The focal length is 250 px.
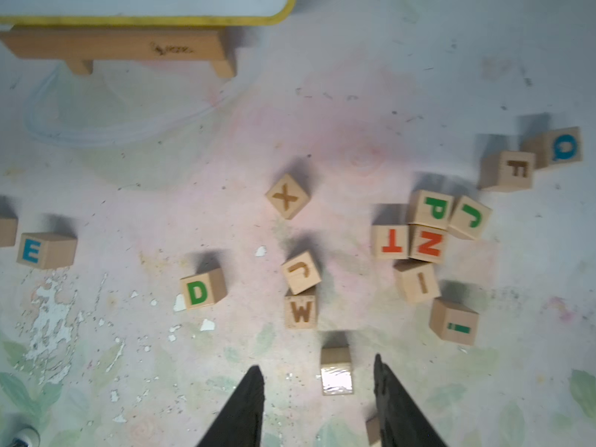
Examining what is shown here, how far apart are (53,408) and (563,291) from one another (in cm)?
56.5

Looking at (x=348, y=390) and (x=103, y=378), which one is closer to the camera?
(x=348, y=390)

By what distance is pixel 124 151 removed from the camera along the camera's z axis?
289 mm

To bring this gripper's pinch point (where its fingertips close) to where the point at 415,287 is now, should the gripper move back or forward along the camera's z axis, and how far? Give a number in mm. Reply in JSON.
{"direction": "forward", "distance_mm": 132}

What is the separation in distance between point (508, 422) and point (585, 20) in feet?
1.271

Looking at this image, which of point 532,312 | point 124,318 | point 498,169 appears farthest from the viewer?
point 124,318

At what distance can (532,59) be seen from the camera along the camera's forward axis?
0.798ft

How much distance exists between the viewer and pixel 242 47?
10.78 inches

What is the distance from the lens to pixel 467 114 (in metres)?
0.249

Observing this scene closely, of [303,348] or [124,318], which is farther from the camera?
[124,318]

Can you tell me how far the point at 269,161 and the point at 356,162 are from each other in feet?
0.300

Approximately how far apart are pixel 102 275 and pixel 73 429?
0.547 feet

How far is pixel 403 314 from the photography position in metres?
0.254

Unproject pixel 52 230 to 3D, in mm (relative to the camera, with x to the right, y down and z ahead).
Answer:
(-275, 7, 298)

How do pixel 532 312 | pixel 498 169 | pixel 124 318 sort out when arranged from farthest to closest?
pixel 124 318 → pixel 532 312 → pixel 498 169

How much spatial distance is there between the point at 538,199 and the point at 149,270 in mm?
415

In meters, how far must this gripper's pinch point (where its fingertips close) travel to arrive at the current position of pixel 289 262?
0.146

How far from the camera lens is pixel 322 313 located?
0.264 meters

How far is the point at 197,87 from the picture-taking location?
279 millimetres

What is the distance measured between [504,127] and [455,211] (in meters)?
0.107

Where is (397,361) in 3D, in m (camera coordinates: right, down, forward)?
(0.105, 0.136, 0.255)

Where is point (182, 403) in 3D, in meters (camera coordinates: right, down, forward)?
(-0.126, 0.186, 0.280)

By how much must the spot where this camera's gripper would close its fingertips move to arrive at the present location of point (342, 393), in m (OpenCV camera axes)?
(0.036, 0.097, 0.138)

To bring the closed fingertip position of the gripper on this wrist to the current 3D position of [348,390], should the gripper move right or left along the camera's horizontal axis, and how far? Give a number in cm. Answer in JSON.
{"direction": "right", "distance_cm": 4.2}

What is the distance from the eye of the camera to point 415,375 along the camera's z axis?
0.253 meters

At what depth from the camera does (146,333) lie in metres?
0.285
